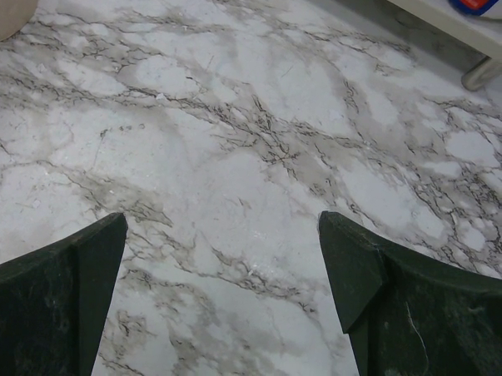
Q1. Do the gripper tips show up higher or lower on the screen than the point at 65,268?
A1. In the photo, the gripper tips appear higher than the point at 65,268.

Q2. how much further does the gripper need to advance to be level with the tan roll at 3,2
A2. Something like 0.271 metres.

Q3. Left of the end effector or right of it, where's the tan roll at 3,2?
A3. Left, no doubt.

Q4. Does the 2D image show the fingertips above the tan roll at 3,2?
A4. No.

